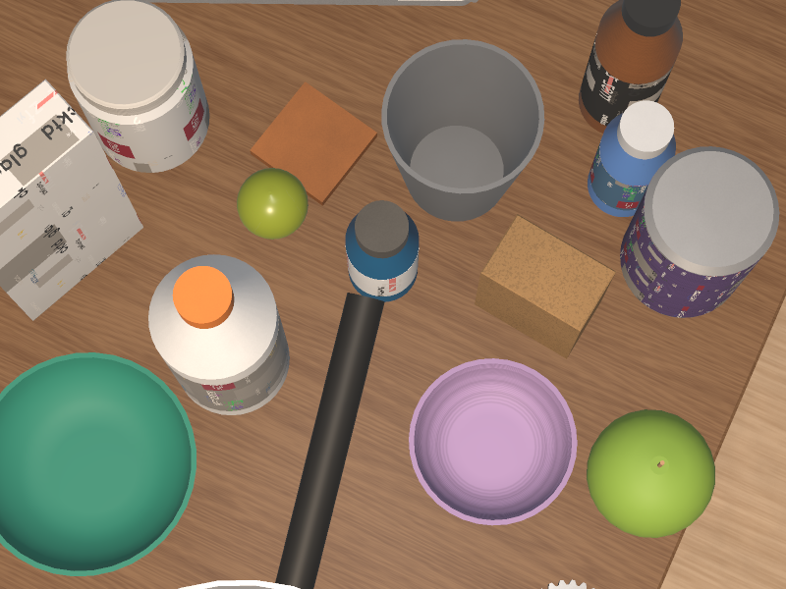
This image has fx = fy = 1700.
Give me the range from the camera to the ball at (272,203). 99.6cm
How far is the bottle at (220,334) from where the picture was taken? 87.7cm
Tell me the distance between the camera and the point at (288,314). 102.3cm
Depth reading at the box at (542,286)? 94.6cm
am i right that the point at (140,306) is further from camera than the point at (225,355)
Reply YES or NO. YES
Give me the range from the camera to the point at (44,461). 99.8cm
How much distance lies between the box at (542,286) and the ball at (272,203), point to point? 16.9cm
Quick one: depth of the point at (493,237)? 103.5cm
